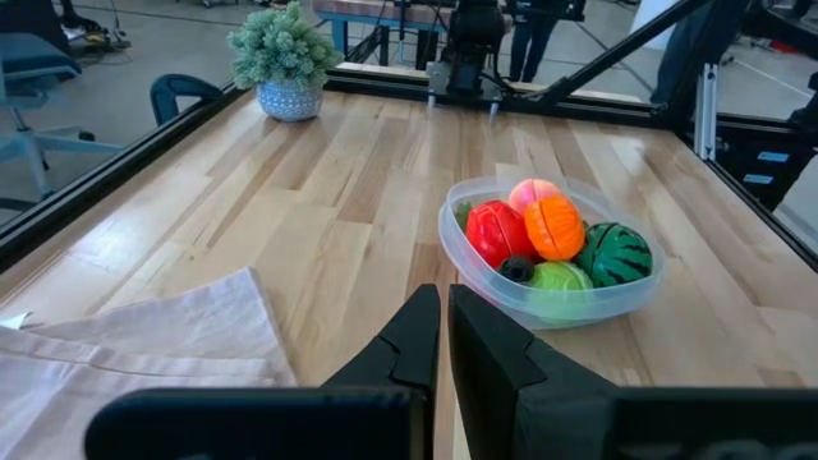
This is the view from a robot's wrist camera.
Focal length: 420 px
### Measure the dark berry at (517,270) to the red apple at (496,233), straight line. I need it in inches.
1.5 inches

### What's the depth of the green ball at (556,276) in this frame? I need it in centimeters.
30.5 centimeters

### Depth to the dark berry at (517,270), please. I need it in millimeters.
316 millimeters

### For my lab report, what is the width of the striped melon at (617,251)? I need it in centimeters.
5.5 centimeters

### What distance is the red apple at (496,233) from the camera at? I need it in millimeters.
339 millimeters

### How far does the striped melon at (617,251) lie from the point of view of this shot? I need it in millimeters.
312 millimeters

